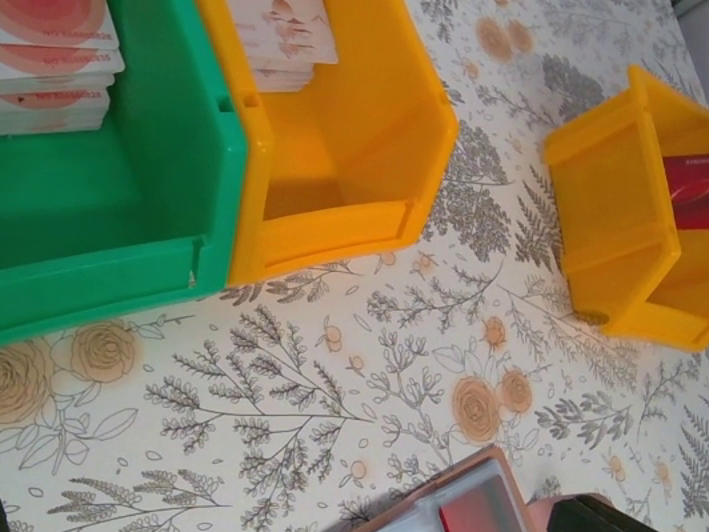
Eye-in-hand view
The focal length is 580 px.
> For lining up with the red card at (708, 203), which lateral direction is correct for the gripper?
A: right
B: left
A
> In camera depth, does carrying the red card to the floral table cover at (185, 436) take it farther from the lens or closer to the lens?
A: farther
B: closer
B
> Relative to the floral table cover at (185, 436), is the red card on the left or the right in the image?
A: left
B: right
B
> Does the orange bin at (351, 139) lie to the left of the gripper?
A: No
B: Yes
A
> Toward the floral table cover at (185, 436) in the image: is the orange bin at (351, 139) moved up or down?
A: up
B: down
B
